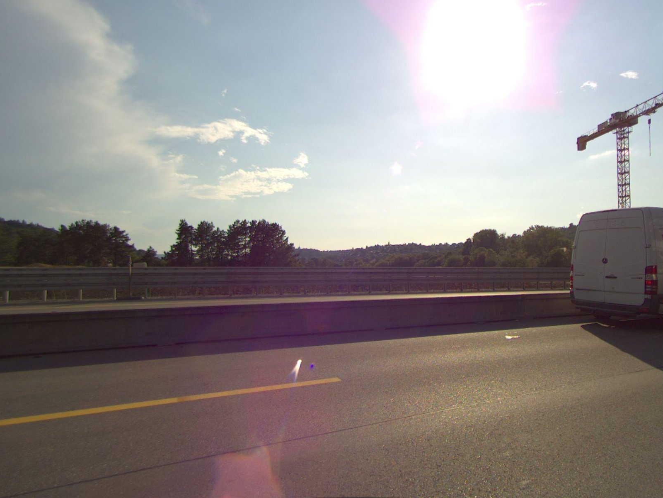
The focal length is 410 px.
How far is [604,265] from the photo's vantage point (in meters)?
8.28

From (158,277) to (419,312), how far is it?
10.6 m

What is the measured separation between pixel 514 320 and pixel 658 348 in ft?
9.67

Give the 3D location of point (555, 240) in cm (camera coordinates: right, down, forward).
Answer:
(541, -21, 949)

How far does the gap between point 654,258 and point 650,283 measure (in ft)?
1.75

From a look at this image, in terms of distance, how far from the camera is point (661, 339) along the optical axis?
6.95m

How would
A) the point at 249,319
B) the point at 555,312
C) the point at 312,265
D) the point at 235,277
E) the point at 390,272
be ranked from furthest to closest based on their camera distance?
1. the point at 390,272
2. the point at 312,265
3. the point at 235,277
4. the point at 555,312
5. the point at 249,319

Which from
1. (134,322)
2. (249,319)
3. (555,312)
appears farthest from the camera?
(555,312)

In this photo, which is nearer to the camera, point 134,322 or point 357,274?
point 134,322

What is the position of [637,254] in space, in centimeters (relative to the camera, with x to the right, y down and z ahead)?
(623, 10, 791)

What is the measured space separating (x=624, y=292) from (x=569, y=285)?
1.19m

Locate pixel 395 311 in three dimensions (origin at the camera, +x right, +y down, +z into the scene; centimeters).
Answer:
(136, 126, 851)

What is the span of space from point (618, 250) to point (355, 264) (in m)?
11.2

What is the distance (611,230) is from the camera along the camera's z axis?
8.24 m

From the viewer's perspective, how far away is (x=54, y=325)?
6442 mm

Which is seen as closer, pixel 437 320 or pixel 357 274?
pixel 437 320

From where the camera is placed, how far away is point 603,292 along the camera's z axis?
833cm

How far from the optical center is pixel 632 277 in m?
7.88

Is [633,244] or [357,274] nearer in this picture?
[633,244]

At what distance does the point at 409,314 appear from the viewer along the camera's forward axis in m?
8.67

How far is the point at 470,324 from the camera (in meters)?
8.62

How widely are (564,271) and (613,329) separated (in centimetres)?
170

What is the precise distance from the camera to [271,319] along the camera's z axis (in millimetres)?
7583
